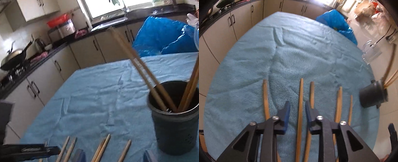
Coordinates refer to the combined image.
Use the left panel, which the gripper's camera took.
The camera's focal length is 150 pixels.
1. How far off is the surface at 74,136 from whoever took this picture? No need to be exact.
around 34 centimeters
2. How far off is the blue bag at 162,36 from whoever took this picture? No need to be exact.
around 76 centimeters
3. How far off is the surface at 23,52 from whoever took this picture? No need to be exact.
around 134 centimeters
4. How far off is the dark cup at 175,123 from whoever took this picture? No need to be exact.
around 16 centimeters
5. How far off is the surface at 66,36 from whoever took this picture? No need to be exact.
around 173 centimeters
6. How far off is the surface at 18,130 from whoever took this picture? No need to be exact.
around 99 centimeters
